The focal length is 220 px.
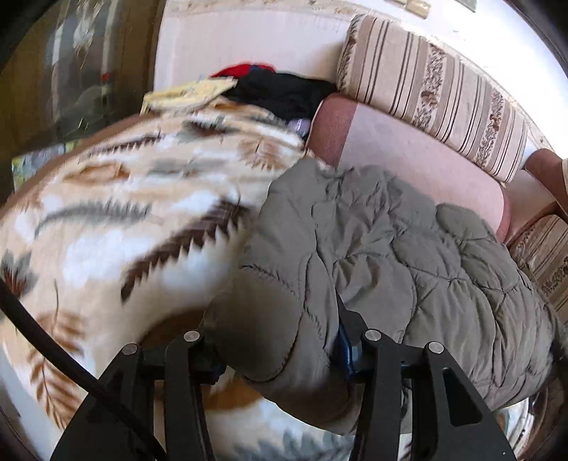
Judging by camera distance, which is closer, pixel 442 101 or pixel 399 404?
pixel 399 404

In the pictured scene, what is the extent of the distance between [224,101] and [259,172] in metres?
0.40

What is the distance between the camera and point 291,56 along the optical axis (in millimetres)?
669

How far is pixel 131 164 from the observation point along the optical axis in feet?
1.21

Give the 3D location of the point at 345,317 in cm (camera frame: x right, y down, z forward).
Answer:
(2.8, 3.6, 9.0)

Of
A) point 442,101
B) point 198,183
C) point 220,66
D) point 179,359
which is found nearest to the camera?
point 179,359

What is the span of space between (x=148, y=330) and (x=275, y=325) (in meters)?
0.18

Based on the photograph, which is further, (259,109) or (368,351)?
(259,109)

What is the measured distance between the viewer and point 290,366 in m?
0.07

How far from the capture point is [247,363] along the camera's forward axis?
7.4cm

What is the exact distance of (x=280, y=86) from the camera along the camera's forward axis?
63.8 cm

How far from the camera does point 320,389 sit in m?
0.07

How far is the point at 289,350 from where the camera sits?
0.07 metres

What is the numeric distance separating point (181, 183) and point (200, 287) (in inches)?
7.40

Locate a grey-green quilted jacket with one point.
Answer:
(390, 248)

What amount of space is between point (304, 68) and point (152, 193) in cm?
78.0

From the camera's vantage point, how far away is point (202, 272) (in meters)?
0.25

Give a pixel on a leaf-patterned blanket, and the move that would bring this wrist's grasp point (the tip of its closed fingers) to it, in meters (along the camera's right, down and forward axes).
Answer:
(124, 212), offset (-0.247, -0.072, 0.147)

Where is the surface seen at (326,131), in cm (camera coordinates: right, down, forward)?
(13.1, -31.7, 59.4)
